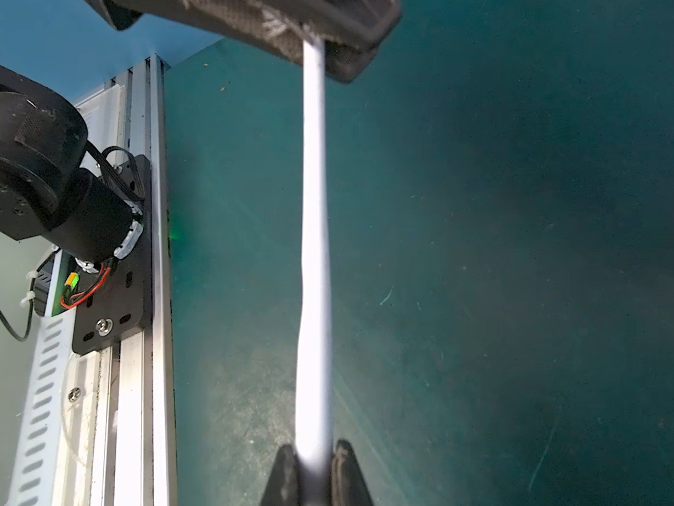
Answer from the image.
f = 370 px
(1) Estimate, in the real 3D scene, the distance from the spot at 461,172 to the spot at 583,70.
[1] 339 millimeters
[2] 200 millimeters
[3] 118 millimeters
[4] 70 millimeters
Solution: [3]
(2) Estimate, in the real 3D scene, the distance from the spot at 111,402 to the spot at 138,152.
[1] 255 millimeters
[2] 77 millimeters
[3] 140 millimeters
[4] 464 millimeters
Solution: [1]
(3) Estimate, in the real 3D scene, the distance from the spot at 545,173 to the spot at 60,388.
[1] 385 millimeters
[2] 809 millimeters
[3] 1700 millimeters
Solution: [1]
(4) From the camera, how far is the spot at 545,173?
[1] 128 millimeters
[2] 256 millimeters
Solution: [2]
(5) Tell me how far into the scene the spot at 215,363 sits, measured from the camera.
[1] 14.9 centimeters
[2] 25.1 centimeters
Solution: [2]
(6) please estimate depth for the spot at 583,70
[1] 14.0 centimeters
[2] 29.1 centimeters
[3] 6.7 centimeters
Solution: [2]
